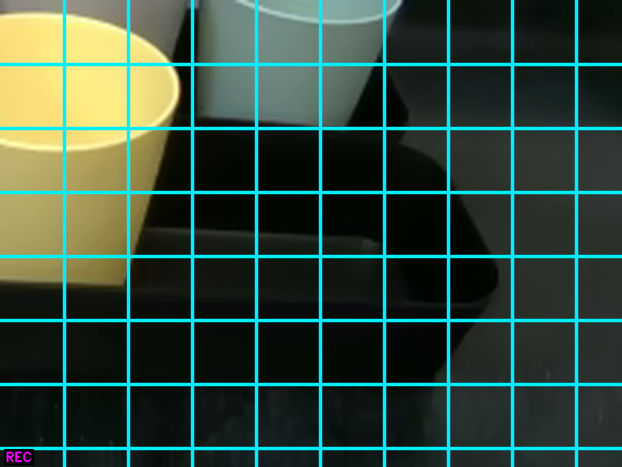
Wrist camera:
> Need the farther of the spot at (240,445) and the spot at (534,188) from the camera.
the spot at (534,188)
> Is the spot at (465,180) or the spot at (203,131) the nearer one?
the spot at (203,131)
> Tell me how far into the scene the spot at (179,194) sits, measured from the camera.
35.7 centimeters
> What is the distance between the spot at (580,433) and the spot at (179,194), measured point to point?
16.2 centimeters
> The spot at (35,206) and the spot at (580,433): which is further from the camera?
the spot at (580,433)
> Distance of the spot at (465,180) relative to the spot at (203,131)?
15.5 centimeters
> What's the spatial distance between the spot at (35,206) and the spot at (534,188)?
27.3 centimeters
